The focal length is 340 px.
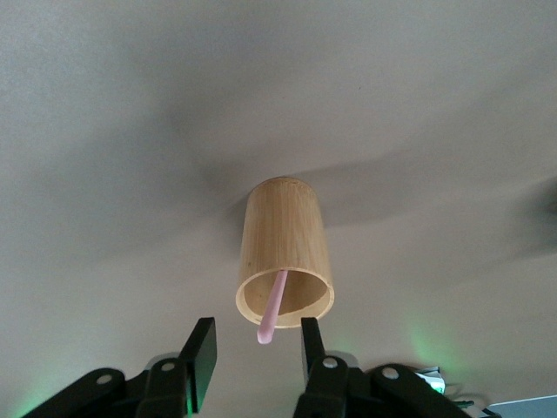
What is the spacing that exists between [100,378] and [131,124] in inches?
10.39

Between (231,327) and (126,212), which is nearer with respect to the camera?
(126,212)

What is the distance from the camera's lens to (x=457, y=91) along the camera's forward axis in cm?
29.9

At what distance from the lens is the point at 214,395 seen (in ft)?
2.194

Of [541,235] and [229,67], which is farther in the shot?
[541,235]

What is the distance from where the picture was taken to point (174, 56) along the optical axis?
280 millimetres

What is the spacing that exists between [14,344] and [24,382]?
139 mm

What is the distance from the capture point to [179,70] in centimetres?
28.7

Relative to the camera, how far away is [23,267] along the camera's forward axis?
17.24 inches

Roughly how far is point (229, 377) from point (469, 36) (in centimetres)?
62.5

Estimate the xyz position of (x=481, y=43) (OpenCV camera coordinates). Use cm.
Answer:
(16.6, -13.7, 27.4)

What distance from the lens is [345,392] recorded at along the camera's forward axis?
10.2 cm

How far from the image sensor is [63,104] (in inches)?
11.99

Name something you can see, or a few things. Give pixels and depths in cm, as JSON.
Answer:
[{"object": "bamboo cup", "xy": [283, 252], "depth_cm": 26.6}, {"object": "chopstick", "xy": [272, 309], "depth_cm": 21.3}]

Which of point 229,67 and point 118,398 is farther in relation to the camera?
point 229,67

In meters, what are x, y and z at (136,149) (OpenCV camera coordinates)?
(-0.143, -0.061, 0.333)

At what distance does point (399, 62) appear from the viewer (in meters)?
0.283

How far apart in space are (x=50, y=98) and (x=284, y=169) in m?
0.225
